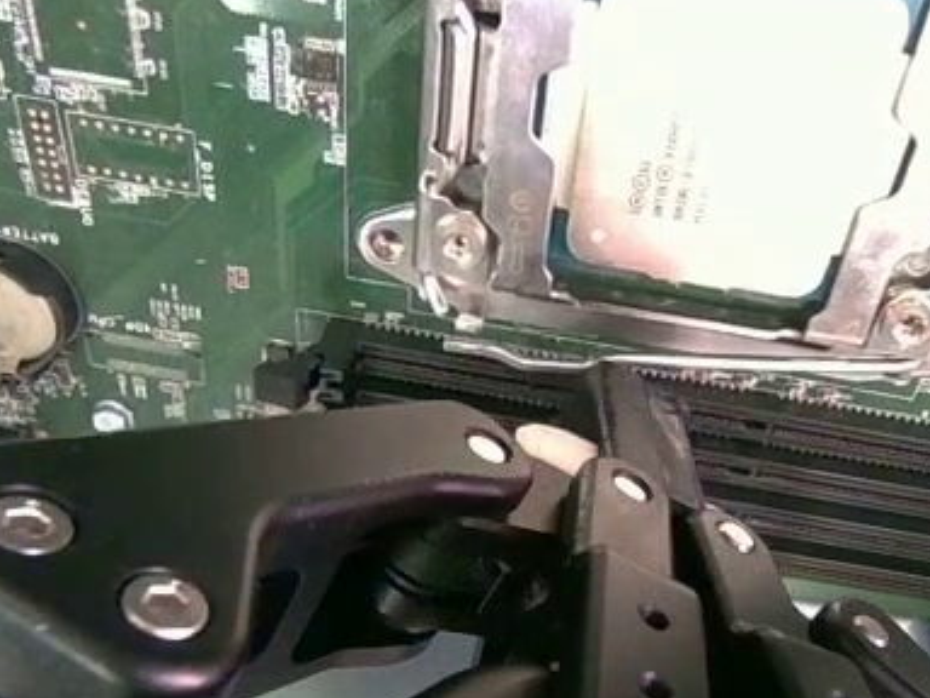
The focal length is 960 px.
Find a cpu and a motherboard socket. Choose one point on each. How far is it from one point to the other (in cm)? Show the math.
Cpu: pixel (754, 127), depth ≈ 12.9 cm
Motherboard socket: pixel (488, 163), depth ≈ 13.8 cm
Gap in the image plane ≈ 3.7 cm
Depth gap = 13.8 - 12.9 = 0.9 cm
Distance = √(gap in the image plane² + depth gap²) = √(3.7² + 0.9²) = 3.8 cm
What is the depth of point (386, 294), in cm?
16.1
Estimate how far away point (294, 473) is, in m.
0.090
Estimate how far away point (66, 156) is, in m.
0.151
